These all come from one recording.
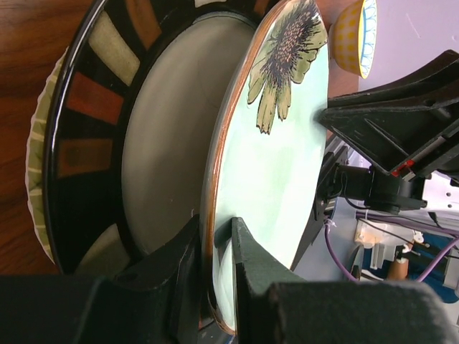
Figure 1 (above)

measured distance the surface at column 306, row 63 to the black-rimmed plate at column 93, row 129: 15 cm.
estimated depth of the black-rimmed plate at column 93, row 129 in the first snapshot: 10 cm.
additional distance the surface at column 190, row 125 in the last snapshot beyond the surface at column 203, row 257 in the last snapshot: 2 cm.
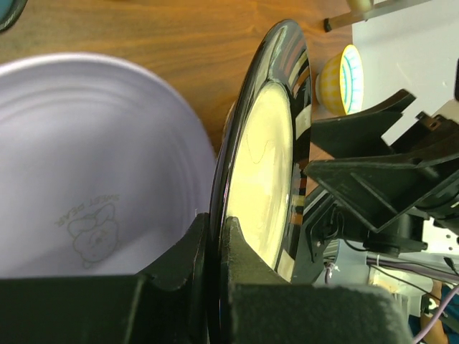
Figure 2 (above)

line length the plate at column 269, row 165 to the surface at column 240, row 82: 14 cm.
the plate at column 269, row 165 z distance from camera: 21 cm.
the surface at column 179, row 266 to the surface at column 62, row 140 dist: 10 cm.
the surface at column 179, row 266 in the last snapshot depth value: 8 cm.
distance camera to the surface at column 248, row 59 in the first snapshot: 11 cm.
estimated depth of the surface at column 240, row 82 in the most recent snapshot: 31 cm.
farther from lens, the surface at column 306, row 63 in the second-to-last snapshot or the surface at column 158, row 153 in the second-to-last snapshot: The surface at column 306, row 63 in the second-to-last snapshot.
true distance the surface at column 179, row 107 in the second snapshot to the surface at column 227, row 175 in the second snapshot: 11 cm.
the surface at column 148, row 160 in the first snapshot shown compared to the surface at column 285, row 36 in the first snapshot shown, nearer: The surface at column 148, row 160 in the first snapshot shown.
